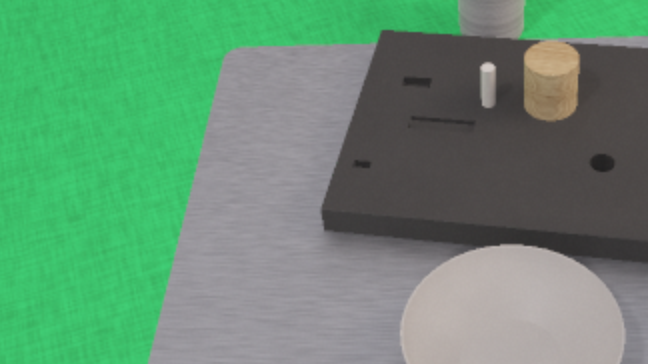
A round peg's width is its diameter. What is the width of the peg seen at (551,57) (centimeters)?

3.3 cm

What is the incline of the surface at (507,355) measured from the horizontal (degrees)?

0°

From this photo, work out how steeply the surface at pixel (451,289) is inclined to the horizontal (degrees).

45°

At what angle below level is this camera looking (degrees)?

44°

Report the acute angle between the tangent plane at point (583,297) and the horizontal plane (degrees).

46°

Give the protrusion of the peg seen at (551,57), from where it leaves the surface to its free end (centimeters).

3.6 cm

